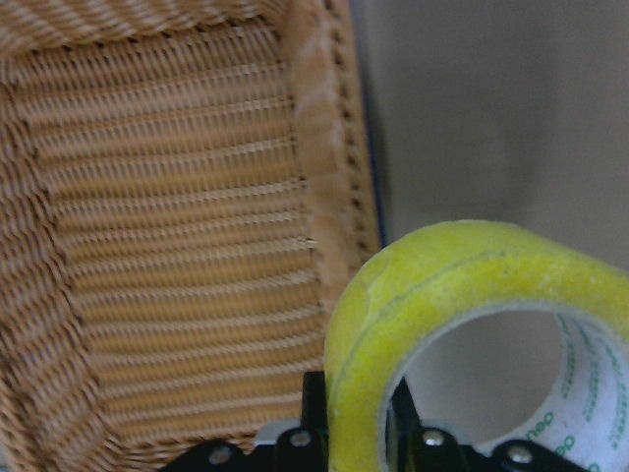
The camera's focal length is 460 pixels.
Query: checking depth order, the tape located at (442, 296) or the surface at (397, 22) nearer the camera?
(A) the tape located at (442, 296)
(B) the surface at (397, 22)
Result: (A)
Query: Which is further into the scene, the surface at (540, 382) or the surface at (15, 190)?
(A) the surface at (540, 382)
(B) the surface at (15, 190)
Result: (A)
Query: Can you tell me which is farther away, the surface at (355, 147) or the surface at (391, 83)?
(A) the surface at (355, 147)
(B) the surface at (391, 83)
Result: (B)
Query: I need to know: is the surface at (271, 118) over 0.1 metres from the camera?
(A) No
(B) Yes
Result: (B)
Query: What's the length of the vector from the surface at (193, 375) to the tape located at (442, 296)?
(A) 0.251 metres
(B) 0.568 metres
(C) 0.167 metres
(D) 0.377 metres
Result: (A)
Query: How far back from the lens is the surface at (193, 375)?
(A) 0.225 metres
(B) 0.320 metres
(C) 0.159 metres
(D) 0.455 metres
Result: (B)
